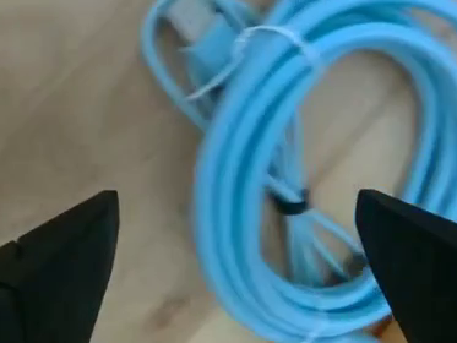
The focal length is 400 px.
Need to know: does aligning with the coil seen at (343, 154) require a leftward move of the jaws?
no
How far does the TCP still need to travel forward to reach the level of the coil seen at (343, 154)?
50 mm
